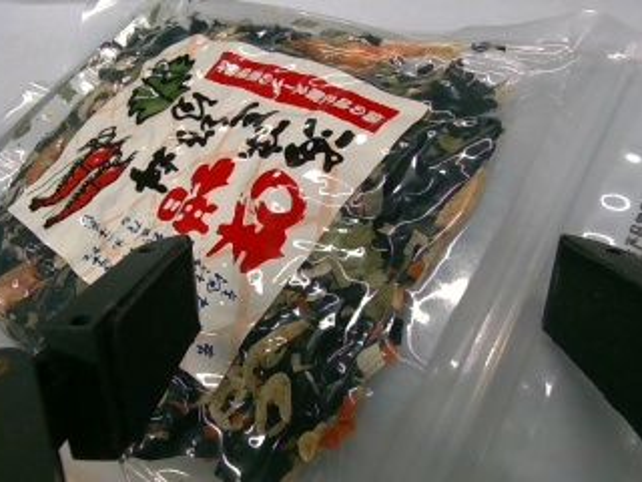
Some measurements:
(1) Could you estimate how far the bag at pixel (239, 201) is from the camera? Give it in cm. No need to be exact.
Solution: 12 cm from the camera.
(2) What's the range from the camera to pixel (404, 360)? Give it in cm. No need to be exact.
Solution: About 11 cm.
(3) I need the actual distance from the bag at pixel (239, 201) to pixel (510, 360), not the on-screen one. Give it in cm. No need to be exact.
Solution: 8 cm
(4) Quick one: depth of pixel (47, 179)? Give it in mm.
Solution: Roughly 163 mm from the viewpoint.
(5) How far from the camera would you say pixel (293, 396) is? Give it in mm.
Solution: Looks like 95 mm.
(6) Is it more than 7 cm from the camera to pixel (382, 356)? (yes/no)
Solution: Yes.
